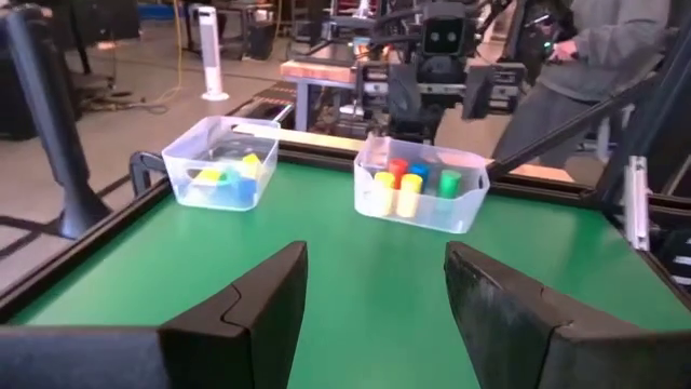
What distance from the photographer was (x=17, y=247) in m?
1.661

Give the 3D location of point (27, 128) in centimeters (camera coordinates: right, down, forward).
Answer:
(-248.0, -54.2, 268.3)

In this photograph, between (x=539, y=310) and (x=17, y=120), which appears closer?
(x=539, y=310)

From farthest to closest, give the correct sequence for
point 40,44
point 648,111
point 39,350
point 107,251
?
1. point 40,44
2. point 648,111
3. point 107,251
4. point 39,350

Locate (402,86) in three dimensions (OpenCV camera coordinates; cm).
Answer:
(5.9, -12.1, 38.0)

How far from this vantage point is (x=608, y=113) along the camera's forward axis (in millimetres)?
542

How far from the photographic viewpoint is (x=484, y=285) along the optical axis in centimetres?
8.1

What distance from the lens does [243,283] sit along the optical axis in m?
0.074

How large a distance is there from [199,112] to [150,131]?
22.68 inches

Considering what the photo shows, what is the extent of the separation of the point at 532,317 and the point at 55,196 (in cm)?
267.8

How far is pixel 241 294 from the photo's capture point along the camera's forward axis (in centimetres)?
6.9

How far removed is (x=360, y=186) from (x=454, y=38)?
0.767 feet

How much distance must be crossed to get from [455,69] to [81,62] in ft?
15.485

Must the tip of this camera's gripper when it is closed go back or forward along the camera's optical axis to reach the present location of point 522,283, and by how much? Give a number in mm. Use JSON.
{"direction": "back", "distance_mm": 33}

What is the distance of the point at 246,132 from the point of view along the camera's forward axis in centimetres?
65.4

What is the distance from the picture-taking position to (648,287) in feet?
1.477

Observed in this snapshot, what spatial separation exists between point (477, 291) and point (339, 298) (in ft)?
1.062

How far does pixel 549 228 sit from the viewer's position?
55.4 cm

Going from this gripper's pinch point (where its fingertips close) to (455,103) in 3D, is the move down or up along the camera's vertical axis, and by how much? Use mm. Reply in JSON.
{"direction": "up", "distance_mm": 130}

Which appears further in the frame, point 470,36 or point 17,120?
point 17,120

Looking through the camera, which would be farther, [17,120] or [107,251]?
[17,120]

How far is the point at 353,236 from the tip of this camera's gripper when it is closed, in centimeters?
38.8

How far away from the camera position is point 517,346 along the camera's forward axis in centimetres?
6.9

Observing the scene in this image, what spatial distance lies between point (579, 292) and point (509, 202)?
0.213 meters

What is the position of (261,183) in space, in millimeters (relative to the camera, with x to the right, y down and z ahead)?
(-135, -23, 551)

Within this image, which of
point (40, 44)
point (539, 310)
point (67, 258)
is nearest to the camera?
point (539, 310)

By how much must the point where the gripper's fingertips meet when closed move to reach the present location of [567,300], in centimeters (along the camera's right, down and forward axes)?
(3.3, 0.1, -4.1)
